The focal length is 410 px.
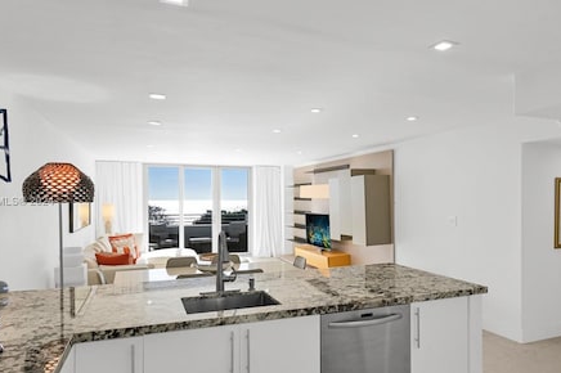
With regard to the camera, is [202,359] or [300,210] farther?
[300,210]

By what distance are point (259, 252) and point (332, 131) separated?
5.59 metres

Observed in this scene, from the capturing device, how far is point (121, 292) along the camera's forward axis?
2.51 m

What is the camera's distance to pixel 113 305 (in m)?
2.21

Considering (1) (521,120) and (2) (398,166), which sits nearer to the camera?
(1) (521,120)

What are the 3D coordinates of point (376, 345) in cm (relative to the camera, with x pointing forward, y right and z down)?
(226, 54, 90)

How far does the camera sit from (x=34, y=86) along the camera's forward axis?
3161 mm

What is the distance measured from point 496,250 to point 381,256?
2.22 meters

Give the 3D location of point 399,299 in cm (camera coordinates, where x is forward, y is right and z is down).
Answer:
(229, 68, 64)

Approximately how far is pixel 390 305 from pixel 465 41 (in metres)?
1.51

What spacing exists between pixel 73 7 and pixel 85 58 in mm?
709

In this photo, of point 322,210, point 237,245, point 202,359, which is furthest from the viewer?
point 237,245

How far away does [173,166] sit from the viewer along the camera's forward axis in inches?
378

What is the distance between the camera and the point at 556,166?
424 cm

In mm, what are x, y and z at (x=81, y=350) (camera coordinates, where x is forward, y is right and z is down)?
(1775, -847, 704)

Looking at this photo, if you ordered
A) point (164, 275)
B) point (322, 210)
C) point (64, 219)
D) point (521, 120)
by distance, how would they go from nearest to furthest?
1. point (164, 275)
2. point (521, 120)
3. point (64, 219)
4. point (322, 210)

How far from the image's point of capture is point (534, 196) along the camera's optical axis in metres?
4.12

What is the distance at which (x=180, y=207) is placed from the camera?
31.8 ft

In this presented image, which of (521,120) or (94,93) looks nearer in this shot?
(94,93)

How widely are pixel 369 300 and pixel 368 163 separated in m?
4.70

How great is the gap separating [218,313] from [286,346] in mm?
395

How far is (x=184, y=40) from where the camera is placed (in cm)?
228

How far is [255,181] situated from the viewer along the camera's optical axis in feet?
33.1
